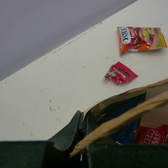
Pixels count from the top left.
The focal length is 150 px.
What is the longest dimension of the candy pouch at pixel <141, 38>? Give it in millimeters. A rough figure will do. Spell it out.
one hundred fifty-five millimetres
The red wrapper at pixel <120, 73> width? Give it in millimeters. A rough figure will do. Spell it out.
eighty-one millimetres
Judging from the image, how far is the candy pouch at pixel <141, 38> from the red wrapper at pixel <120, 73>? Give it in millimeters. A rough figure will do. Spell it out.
one hundred forty-eight millimetres
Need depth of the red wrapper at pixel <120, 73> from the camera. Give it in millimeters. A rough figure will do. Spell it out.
four hundred eighty-eight millimetres
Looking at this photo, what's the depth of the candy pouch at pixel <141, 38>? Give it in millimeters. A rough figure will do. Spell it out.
five hundred seventeen millimetres
